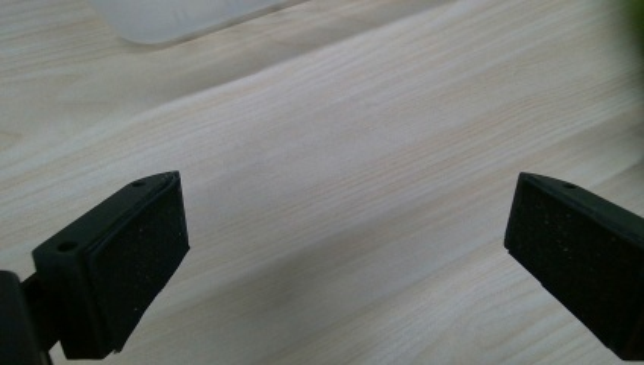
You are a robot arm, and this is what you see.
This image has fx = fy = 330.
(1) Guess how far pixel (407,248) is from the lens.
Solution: approx. 14.9 cm
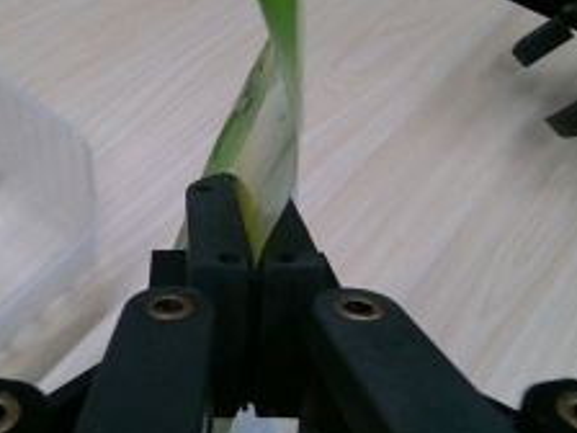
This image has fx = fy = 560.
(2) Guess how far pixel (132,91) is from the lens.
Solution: approx. 43.4 cm
